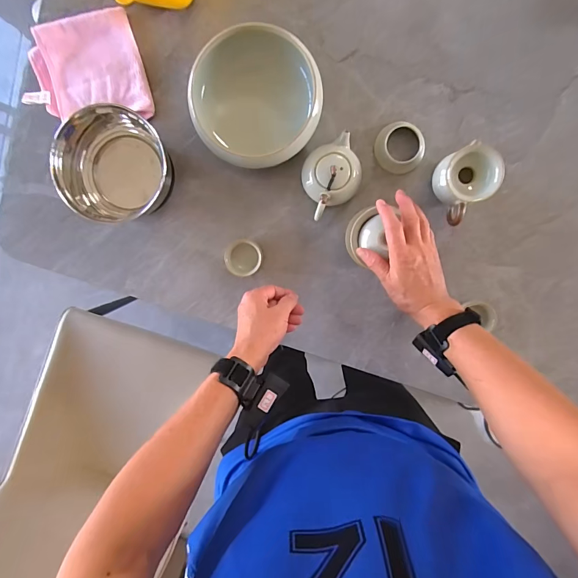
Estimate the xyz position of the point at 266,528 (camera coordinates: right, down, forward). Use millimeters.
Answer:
(-18, 198, 301)

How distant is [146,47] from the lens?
1.881 ft

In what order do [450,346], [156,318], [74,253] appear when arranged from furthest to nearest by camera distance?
[156,318], [74,253], [450,346]

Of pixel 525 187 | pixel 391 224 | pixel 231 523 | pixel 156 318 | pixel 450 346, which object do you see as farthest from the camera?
pixel 156 318

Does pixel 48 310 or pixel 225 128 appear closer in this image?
pixel 225 128

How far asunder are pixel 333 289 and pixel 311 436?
0.246m

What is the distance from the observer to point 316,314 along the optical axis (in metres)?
0.618

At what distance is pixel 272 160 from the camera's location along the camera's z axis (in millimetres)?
551

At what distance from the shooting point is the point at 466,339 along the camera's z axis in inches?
17.16

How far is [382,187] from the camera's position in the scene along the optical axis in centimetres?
58.0

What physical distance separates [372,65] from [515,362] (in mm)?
473

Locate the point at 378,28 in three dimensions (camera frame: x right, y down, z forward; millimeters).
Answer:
(137, -398, 556)

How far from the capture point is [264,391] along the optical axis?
0.448 m

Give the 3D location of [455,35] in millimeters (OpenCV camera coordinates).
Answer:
(253, -384, 552)

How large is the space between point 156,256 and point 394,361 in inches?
17.45

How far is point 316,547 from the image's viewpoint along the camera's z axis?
10.47 inches

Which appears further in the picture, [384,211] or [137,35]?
[137,35]

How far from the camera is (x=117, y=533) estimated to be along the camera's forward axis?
311mm

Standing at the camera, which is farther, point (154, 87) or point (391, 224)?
point (154, 87)

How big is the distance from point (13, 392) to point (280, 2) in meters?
1.588

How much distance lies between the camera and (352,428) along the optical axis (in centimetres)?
46.5

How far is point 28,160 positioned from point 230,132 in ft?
1.162

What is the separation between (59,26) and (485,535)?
81.4cm
